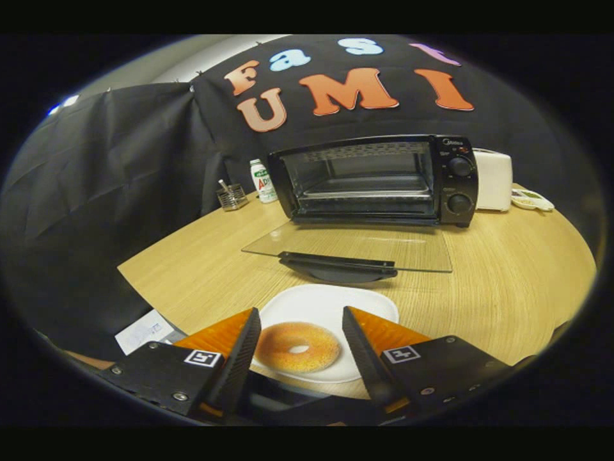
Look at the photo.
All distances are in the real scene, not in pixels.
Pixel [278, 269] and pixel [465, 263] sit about 28.2 centimetres from each other.
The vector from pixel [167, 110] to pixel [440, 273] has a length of 149.3 centimetres.
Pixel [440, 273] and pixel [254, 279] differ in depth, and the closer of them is pixel [440, 273].
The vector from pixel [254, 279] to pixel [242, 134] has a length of 108.4 centimetres.
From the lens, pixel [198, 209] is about 116.9 centimetres away.
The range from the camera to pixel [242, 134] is 105.7 centimetres.
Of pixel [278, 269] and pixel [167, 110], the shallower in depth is pixel [278, 269].
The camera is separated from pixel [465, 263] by 22.1 centimetres.
